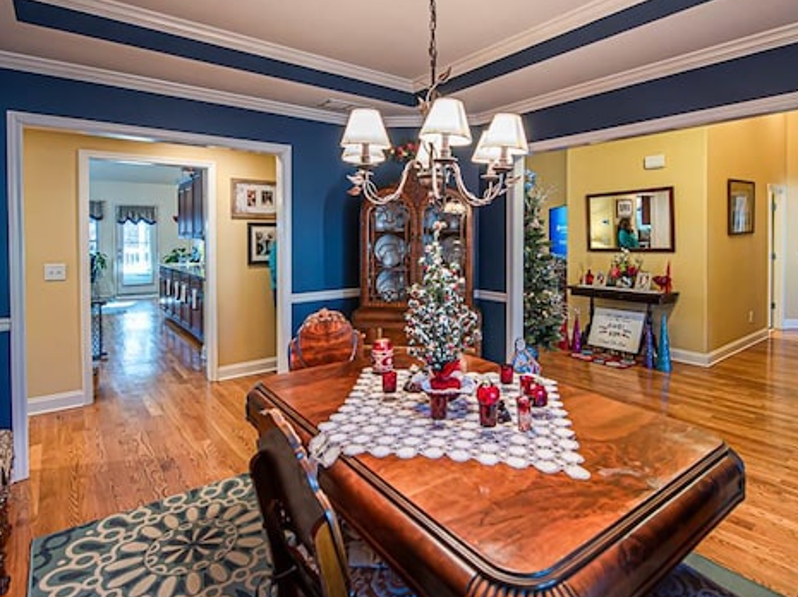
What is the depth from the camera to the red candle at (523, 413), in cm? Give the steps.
Edge pixels: (523, 395), (525, 431)
Actual span parallel to the image plane ≈ 11.9 cm
Apparent span = √((525 - 523)² + (431 - 395)²) = 36 px
Focal length ≈ 500 px
Distance = focal length · actual span / apparent span = 500 · 11.9 / 36 = 165.3 cm
